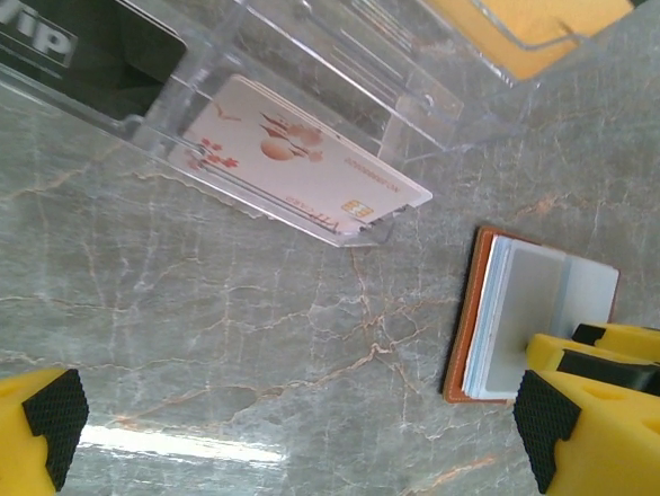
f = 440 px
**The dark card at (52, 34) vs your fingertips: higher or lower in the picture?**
The dark card at (52, 34) is higher in the picture.

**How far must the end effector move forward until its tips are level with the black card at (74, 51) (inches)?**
Counting only the direction the gripper points, the black card at (74, 51) is ahead of the jaw tips by 2.7 in.

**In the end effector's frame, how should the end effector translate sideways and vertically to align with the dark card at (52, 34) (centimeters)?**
In the end effector's frame, pointing the fingers straight at the dark card at (52, 34) calls for a shift of 7.1 cm left and 6.7 cm up.

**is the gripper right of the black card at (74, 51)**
yes

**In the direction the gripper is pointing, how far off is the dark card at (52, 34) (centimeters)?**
Counting only the direction the gripper points, the dark card at (52, 34) is ahead of the jaw tips by 6.6 cm.

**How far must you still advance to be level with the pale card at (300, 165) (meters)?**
Moving straight along its axis, the tool tip reaches the level of the pale card at (300, 165) after 0.092 m.

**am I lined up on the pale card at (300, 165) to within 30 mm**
yes

